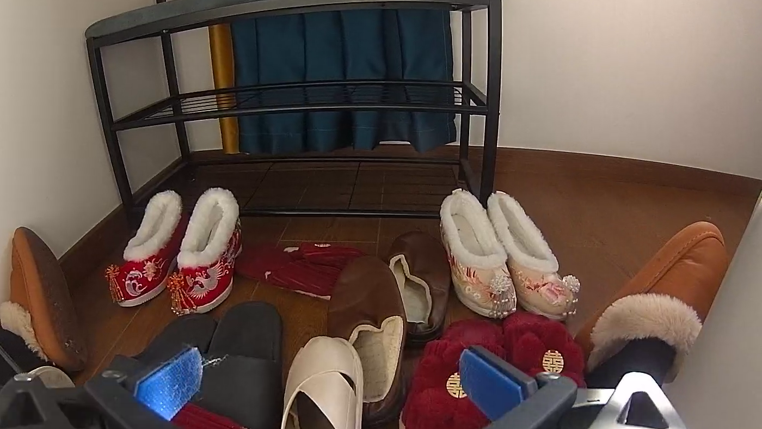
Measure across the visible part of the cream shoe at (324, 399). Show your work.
Real span: about 7.9 cm
Endpoints: (283, 400), (362, 399)
Span in the image = sqrt((362 - 283)^2 + (400 - 399)^2) = 79 px
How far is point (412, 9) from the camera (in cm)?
81.7
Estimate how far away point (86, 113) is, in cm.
70.1
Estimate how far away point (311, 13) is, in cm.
85.2
